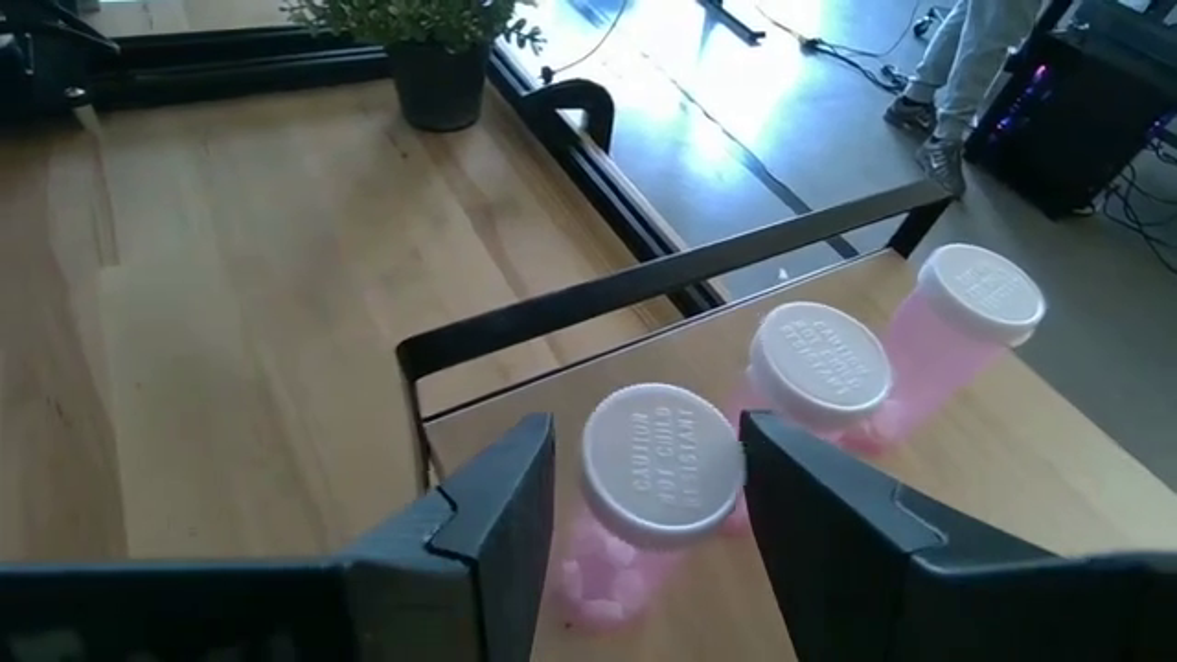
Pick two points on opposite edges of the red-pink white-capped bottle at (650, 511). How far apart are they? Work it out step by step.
Physical size ≈ 2.1 cm
Endpoints: (586, 500), (720, 524)
Size in pixels = sqrt((720 - 586)^2 + (524 - 500)^2) = 136 px
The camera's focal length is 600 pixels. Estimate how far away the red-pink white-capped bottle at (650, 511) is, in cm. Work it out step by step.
Distance from the camera = focal length * physical size / size in pixels = 600 * 2.1 / 136 = 9.3 cm
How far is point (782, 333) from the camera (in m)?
0.115
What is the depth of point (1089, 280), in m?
2.069
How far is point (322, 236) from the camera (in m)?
0.396
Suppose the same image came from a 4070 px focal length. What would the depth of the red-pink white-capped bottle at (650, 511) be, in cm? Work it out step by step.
Distance from the camera = focal length * physical size / size in pixels = 4070 * 2.1 / 136 = 62.8 cm
